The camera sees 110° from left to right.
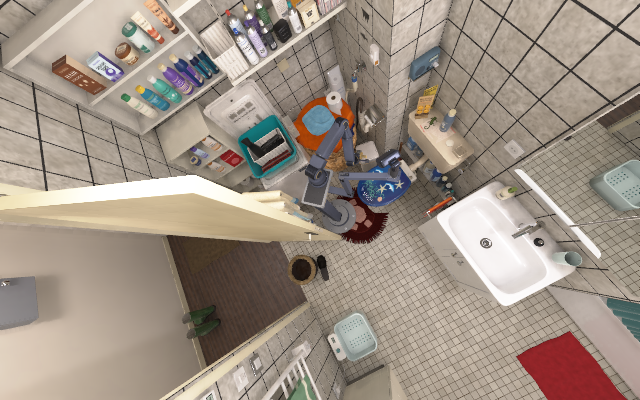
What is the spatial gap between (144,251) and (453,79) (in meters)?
3.234

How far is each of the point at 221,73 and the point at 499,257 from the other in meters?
2.030

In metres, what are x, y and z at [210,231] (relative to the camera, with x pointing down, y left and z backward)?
(0.178, 0.618, -1.281)

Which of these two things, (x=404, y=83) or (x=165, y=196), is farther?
(x=404, y=83)

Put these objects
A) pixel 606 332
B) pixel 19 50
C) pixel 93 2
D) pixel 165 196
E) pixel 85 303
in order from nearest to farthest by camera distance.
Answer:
pixel 165 196
pixel 19 50
pixel 93 2
pixel 606 332
pixel 85 303

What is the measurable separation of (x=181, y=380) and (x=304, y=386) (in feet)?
5.566

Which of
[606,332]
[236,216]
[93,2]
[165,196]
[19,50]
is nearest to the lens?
[165,196]

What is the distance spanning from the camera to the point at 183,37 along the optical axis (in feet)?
4.001

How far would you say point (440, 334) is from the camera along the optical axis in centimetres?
198.1

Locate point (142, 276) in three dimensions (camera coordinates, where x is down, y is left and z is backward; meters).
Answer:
(0.795, 1.844, -2.359)

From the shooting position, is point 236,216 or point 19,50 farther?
point 19,50

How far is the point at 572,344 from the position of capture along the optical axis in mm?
1754

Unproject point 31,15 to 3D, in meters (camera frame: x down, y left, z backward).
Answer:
(-0.747, 1.168, -0.920)

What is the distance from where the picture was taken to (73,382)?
5.034 feet

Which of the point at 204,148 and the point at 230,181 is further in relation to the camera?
the point at 230,181

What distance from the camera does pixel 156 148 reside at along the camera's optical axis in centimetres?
149.4

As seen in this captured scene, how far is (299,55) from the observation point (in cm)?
166.4

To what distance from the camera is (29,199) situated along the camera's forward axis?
0.593 meters

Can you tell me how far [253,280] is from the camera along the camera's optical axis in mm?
2505

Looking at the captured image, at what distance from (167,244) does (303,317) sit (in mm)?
2016

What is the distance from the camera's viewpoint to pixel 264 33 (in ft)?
3.686

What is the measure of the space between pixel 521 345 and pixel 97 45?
3.379m

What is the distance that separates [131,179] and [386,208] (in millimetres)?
2022
